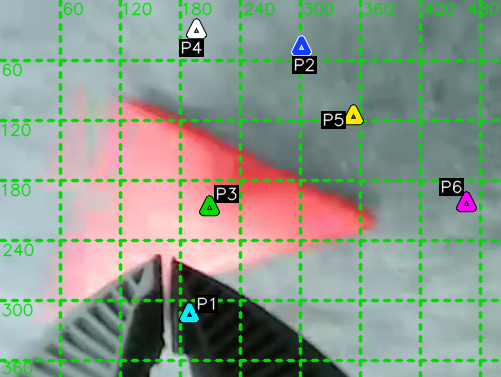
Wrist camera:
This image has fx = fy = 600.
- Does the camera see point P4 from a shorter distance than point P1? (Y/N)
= N.
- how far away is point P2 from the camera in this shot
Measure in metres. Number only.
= 0.143
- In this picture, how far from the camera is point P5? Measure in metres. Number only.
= 0.147
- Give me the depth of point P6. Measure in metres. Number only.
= 0.151
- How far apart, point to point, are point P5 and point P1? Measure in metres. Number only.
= 0.066
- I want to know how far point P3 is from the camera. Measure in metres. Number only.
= 0.157
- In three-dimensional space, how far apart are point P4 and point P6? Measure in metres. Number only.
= 0.079
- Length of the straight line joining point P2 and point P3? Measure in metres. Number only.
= 0.047
